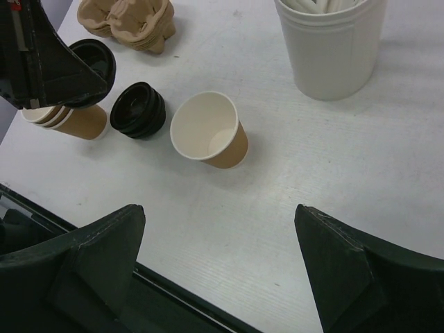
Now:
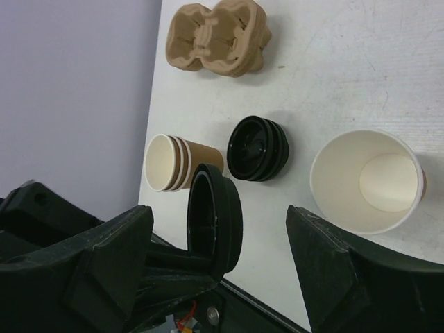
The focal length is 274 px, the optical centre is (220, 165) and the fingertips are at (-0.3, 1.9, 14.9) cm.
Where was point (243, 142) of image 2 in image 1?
[130, 103]
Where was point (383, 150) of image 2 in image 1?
[227, 123]
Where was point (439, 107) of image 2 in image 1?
[265, 104]
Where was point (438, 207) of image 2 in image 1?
[251, 167]
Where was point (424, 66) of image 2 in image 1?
[263, 79]
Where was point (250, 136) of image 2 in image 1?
[137, 100]
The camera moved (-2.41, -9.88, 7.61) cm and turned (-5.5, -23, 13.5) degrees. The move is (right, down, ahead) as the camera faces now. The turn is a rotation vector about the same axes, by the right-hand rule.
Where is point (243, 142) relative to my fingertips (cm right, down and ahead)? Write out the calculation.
Same point in image 1: (130, 103)
Lens distortion: small
With the camera's turn undone = (130, 103) rotated by (5.5, 23, -13.5) degrees = (227, 88)
Shift in y = 88 - 142 = -54 px
Pixels from centre = 88 - 165 = -77 px
Depth = (focal length * move down - pixels from centre * move ahead) / shift = (274 * (-9.88) - (-77) * 7.61) / (-54) = (-2707.12 - (-585.97)) / (-54) = -2121.15 / (-54) = 39.3 cm
Right of the camera = (x - centre x) * depth / focal length = (243 - 220) * 39.3 / 274 = 3.3 cm
Down from the camera = (y - centre y) * depth / focal length = (142 - 165) * 39.3 / 274 = -3.3 cm
From the fingertips = (right, down, depth) - fingertips = (3.3, -3.3, 39.3) - (-0.3, 1.9, 14.9) = (3.6, -5.2, 24.4) cm
Between the fingers? no
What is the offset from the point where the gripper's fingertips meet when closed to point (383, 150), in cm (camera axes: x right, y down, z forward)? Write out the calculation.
Same point in image 1: (227, 123)
Lens distortion: small
With the camera's turn undone = (227, 123) rotated by (5.5, 23, -13.5) degrees = (330, 76)
Shift in y = 76 - 150 = -74 px
Pixels from centre = 76 - 165 = -89 px
Depth = (focal length * move down - pixels from centre * move ahead) / shift = (274 * (-9.88) - (-89) * 7.61) / (-74) = (-2707.12 - (-677.29)) / (-74) = -2029.83 / (-74) = 27.4 cm
Right of the camera ~ 16.5 cm
Down from the camera ~ -1.5 cm
From the fingertips = (right, down, depth) - fingertips = (16.5, -1.5, 27.4) - (-0.3, 1.9, 14.9) = (16.8, -3.4, 12.5) cm
Between the fingers? no
